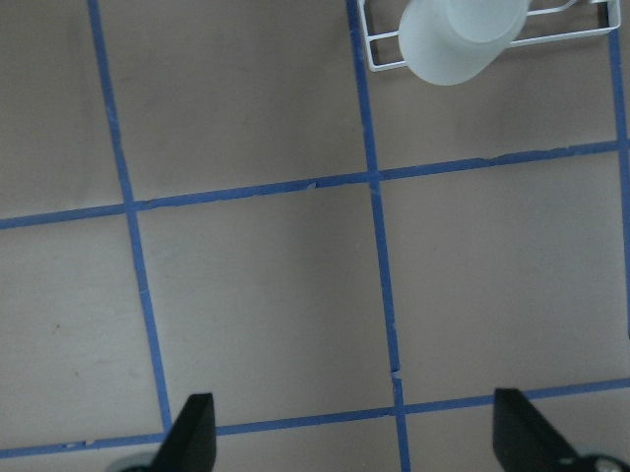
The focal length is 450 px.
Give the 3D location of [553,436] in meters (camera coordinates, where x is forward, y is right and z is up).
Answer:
(0.116, 0.060, -0.052)

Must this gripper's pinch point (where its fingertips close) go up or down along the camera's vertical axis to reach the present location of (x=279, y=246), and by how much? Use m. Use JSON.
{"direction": "up", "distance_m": 0.047}

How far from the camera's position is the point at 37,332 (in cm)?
45.8

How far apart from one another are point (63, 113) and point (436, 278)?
39.3 centimetres

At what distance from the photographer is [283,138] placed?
0.434 meters

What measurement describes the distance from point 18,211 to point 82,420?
222 mm

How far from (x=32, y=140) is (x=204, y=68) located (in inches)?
7.07

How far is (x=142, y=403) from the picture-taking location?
1.529 feet

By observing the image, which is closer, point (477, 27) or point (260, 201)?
point (477, 27)

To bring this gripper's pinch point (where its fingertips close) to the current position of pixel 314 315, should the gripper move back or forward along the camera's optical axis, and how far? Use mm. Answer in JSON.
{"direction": "forward", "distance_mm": 294}

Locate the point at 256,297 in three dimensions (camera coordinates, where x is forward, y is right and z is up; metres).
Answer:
(0.452, -0.064, -0.064)

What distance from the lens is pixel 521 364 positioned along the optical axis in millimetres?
459

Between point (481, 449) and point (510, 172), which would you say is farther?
point (481, 449)

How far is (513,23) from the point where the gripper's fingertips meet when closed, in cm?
25.1

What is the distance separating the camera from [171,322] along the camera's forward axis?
45.6 cm

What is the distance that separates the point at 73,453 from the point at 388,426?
0.330 m

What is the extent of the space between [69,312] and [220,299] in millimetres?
153

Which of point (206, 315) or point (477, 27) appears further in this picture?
point (206, 315)

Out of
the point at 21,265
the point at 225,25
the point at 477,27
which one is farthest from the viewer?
the point at 21,265

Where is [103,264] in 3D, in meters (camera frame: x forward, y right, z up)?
(0.449, -0.214, -0.031)

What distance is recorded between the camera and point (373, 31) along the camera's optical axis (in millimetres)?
422

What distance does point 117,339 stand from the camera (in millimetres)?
458

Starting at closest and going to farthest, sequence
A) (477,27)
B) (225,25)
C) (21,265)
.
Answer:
(477,27) < (225,25) < (21,265)

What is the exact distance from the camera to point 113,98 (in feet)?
1.413

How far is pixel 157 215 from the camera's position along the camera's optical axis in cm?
44.3

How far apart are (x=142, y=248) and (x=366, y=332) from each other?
0.237 m

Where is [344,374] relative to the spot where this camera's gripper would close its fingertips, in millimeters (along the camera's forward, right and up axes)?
(301, 13, -83)
